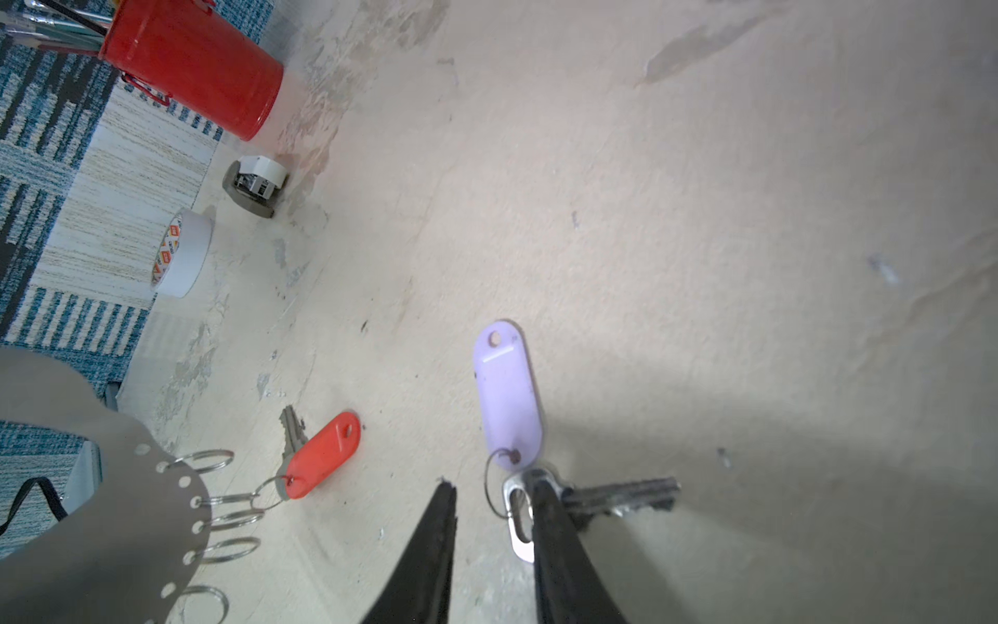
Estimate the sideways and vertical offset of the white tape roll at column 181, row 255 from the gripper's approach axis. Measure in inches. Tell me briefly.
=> Move 12.9 in left and 1.1 in down.
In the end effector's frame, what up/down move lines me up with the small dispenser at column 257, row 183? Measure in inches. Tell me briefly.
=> It's 1.8 in up.
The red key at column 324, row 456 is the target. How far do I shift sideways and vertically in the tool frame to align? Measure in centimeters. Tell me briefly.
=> The gripper should go 8.0 cm left and 4.2 cm down.
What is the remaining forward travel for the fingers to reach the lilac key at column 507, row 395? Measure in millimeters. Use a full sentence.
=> For the fingertips to be even with the lilac key at column 507, row 395, the arm must advance 37 mm.
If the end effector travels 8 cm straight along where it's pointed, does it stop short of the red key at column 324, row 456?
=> No.
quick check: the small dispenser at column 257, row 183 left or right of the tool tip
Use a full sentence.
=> The small dispenser at column 257, row 183 is positioned to the gripper's left.
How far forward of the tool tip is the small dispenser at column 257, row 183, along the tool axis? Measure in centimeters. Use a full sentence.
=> The fingertips would come level with the small dispenser at column 257, row 183 after a forward move of 22.8 cm.
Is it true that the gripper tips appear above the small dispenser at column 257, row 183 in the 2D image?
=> No.
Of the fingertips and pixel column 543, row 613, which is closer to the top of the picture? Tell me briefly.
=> The fingertips are closer to the top edge than pixel column 543, row 613.
